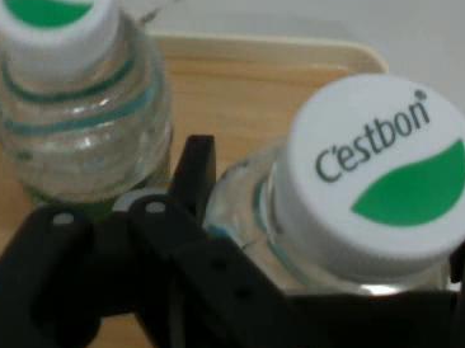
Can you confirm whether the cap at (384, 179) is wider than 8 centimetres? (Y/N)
N

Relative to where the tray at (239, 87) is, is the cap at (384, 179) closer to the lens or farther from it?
closer

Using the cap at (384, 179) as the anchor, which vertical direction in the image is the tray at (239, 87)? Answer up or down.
up

